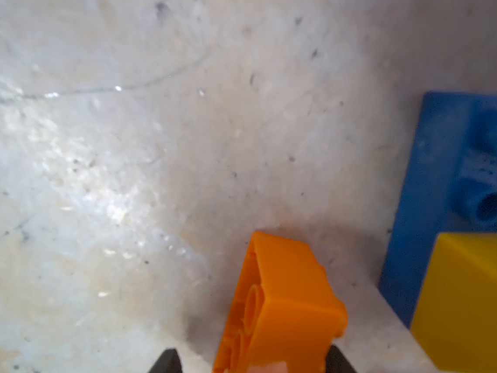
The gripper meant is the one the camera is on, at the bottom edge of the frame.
Shift needed to aim at the joined small blue brick at pixel (496, 148), excluding any forward motion? Roughly is fine. Reply in plain English. 57 millimeters to the right and 68 millimeters up in the end effector's frame.
